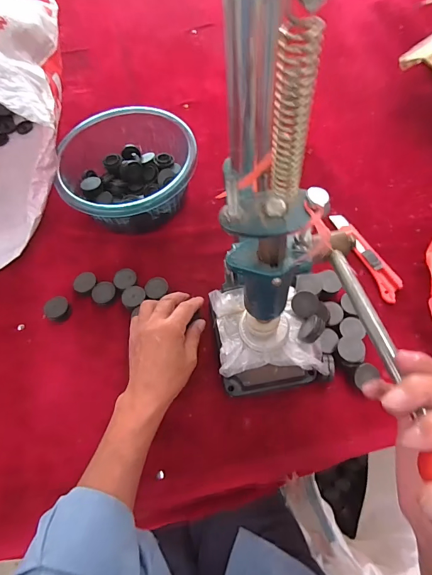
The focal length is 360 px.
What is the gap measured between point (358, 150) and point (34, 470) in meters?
0.681

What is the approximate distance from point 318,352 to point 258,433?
121 mm

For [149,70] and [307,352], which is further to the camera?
[149,70]

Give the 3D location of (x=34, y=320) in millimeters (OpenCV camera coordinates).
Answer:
(-259, 48, 513)

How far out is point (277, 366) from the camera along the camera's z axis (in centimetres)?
42.3

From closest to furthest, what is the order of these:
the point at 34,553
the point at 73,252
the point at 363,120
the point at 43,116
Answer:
the point at 34,553
the point at 43,116
the point at 73,252
the point at 363,120

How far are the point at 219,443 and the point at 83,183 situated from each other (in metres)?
0.445

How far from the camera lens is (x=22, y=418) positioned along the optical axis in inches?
17.60

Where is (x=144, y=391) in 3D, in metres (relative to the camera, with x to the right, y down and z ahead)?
(-0.079, 0.114, 0.392)

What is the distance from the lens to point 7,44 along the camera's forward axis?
580mm

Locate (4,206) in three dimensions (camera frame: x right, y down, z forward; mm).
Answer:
(-359, -137, 610)

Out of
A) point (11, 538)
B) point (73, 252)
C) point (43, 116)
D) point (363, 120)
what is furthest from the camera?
point (363, 120)

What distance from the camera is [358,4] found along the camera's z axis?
838 millimetres

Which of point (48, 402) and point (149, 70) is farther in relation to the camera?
point (149, 70)

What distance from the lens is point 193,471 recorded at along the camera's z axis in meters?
0.405

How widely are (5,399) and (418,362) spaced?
0.470 m

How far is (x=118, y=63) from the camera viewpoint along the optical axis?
780 mm

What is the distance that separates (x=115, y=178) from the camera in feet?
1.977

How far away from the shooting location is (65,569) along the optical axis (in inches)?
11.65

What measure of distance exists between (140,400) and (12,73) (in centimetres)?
44.4

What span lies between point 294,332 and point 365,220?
233 mm

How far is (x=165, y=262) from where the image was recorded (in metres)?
0.549

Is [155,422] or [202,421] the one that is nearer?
[155,422]
